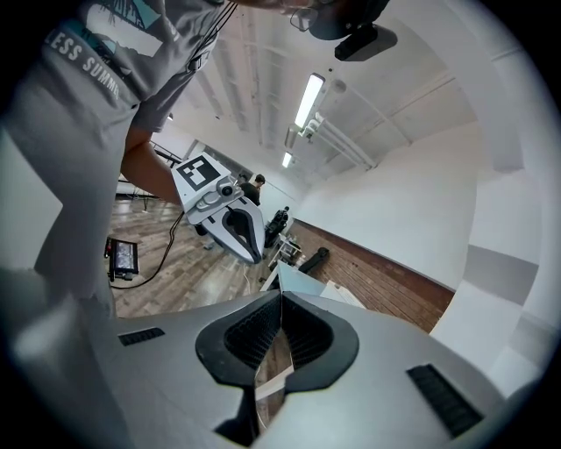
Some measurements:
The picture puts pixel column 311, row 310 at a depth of 0.08m.
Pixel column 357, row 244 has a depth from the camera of 1.43m.
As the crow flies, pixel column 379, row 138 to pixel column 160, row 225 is 3.83m.
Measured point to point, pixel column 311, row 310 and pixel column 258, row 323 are 0.04m apart.
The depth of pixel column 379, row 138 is 1.59m.
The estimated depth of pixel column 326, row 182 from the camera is 3.89m.
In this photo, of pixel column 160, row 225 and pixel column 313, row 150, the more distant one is pixel column 313, row 150.
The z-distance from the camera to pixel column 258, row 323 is 0.08m.
